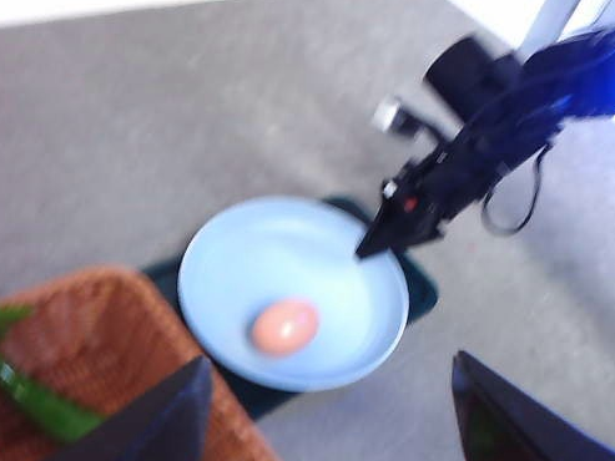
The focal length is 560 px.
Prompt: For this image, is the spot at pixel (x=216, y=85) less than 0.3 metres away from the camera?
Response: No

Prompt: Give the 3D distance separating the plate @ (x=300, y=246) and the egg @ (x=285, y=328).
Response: 0.126 metres

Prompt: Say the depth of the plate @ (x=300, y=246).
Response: 0.578 metres

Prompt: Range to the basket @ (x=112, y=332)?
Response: 0.445 metres

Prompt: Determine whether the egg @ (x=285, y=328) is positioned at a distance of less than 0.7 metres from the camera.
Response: Yes

